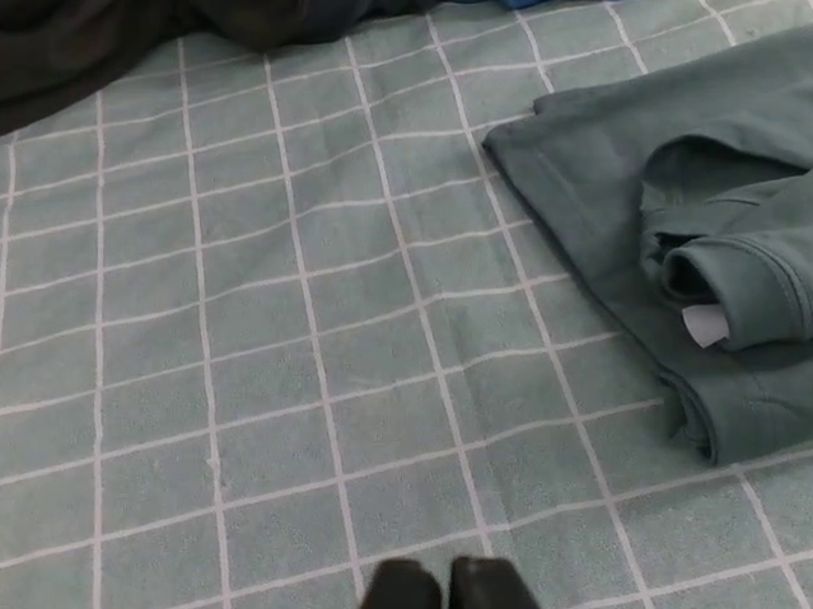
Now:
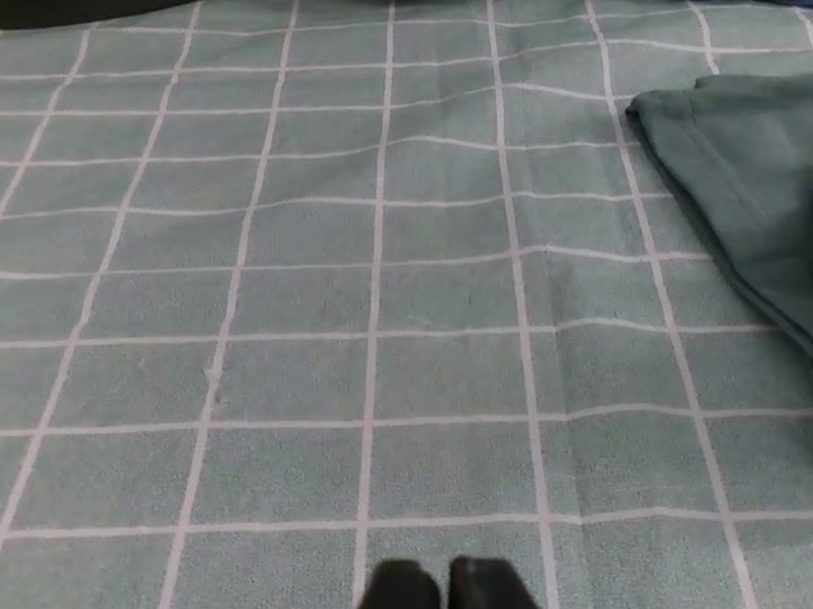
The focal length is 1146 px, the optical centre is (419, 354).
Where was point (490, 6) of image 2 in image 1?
[350, 48]
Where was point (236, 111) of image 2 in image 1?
[162, 204]
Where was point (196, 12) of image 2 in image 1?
[99, 103]
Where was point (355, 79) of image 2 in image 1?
[254, 150]
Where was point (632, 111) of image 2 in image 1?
[487, 145]
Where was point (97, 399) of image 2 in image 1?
[132, 502]
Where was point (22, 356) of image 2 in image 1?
[62, 478]
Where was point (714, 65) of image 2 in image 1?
[546, 79]
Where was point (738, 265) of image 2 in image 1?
[590, 282]
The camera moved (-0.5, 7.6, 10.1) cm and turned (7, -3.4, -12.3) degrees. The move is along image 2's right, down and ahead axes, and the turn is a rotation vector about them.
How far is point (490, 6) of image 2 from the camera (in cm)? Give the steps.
Same point in image 1: (350, 48)
Lens distortion: small
With the camera's turn undone = (350, 48) rotated by (-7, 3.4, 12.3) degrees = (469, 193)
Shift in y = 193 − 6 = 187 px
Pixels from centre = 193 − 354 = -161 px
Depth = (focal length × move down − pixels from centre × move ahead) / shift = (1146 × 7.6 − (-161) × 10.1) / 187 = (8709.6 − (-1626.1)) / 187 = 10335.7 / 187 = 55.3 cm
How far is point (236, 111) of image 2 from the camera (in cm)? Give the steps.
Same point in image 1: (162, 204)
Lens distortion: small
With the camera's turn undone = (162, 204) rotated by (-7, 3.4, 12.3) degrees = (257, 302)
Shift in y = 302 − 111 = 191 px
Pixels from centre = 302 − 354 = -52 px
Depth = (focal length × move down − pixels from centre × move ahead) / shift = (1146 × 7.6 − (-52) × 10.1) / 191 = (8709.6 − (-525.2)) / 191 = 9234.8 / 191 = 48.3 cm
